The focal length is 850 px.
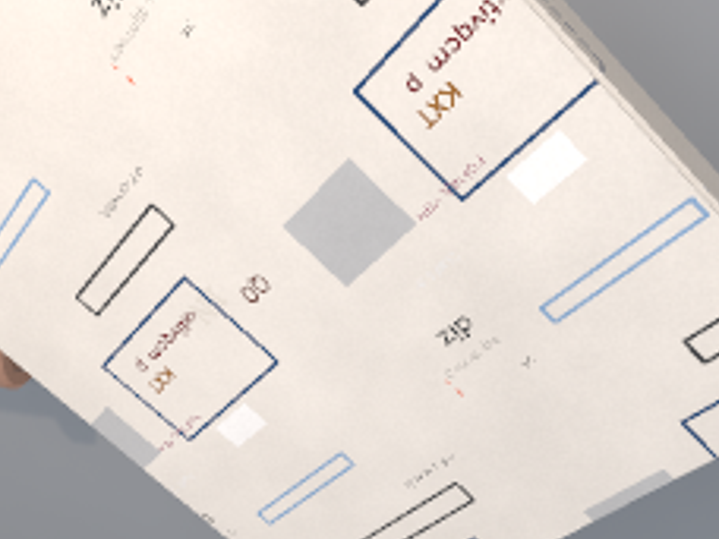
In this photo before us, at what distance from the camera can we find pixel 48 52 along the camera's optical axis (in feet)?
0.51

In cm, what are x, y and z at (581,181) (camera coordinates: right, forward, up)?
(3.6, 14.5, 1.3)

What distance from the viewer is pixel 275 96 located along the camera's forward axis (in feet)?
0.49

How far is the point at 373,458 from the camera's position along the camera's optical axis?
18.0 cm

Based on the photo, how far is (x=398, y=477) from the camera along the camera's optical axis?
18.1cm

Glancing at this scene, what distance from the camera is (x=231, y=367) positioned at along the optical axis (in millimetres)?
177

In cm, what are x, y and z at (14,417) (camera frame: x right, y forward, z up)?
(-9.8, 23.0, -4.2)

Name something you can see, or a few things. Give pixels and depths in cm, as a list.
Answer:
- book [269, 171]: 15.6 cm

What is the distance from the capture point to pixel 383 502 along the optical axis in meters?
0.18

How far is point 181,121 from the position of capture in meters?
0.16

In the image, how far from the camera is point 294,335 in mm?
171
